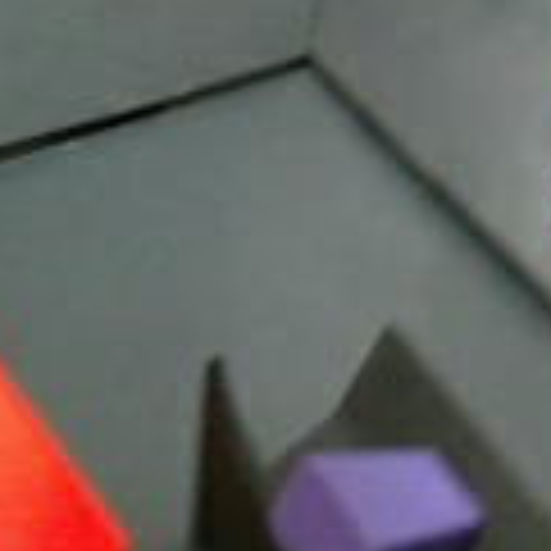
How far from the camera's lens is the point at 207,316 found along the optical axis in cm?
37.1

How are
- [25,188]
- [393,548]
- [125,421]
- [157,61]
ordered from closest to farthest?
[393,548], [125,421], [25,188], [157,61]

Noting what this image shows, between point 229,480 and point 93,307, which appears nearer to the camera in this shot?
point 229,480

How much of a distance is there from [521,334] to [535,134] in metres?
0.10

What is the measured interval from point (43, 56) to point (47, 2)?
2.4 cm

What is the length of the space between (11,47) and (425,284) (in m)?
0.25

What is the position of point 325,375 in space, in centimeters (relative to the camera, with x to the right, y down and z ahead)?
(2.6, 3.6, 35.8)

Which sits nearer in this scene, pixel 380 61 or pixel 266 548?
pixel 266 548

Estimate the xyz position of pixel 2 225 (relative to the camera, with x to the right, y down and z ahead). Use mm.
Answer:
(-138, -21, 389)

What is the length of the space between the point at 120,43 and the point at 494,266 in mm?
251

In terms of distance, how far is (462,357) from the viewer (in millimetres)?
378

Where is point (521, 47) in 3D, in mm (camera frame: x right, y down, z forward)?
(161, -111, 442)

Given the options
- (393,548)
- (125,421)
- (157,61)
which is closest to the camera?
(393,548)

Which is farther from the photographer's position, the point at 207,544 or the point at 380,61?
the point at 380,61

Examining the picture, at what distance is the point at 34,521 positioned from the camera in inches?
9.46

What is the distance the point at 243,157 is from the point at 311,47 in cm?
10.8

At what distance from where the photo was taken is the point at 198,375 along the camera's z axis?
0.35 m

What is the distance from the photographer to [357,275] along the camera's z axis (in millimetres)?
403

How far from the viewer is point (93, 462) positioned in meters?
0.32

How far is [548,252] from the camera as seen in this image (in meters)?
0.41

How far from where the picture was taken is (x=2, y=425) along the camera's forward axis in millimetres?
259

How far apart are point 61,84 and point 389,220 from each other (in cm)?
20.2

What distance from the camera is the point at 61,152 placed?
0.43 metres
